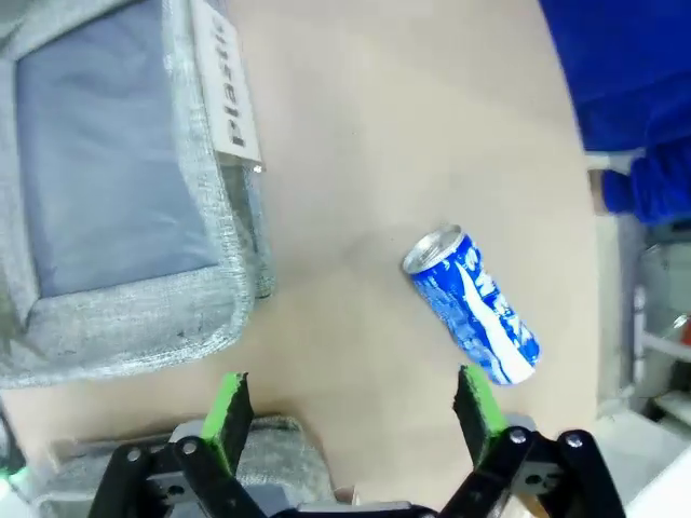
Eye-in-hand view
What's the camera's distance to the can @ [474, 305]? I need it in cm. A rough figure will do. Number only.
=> 26
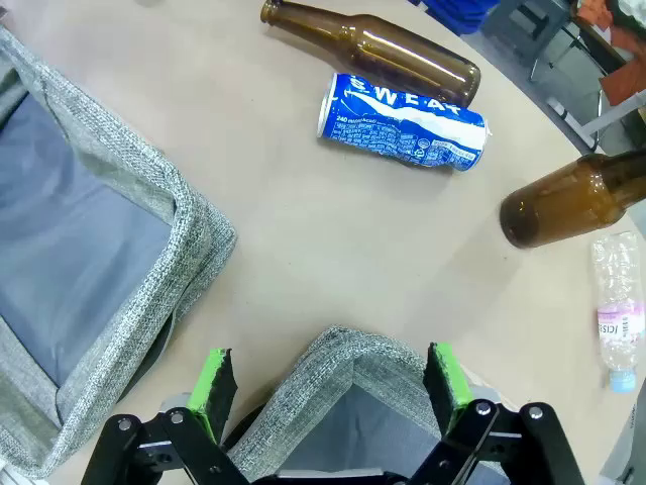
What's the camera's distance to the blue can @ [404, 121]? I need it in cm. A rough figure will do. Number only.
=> 25
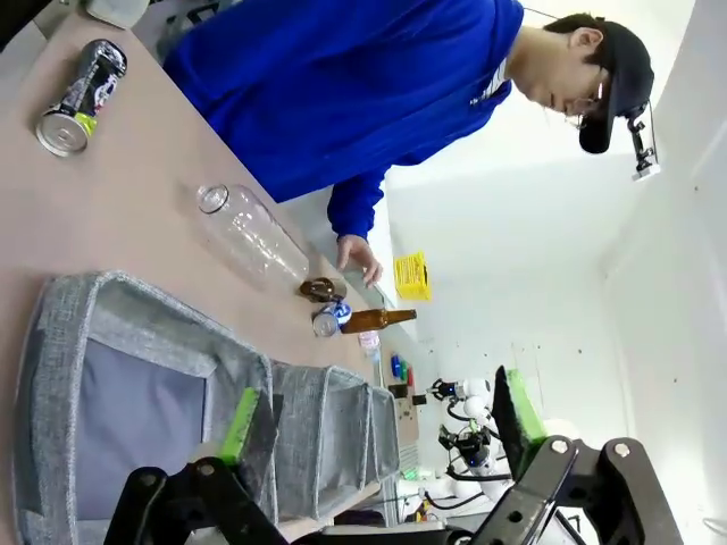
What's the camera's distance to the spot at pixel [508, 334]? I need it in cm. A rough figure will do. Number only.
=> 355
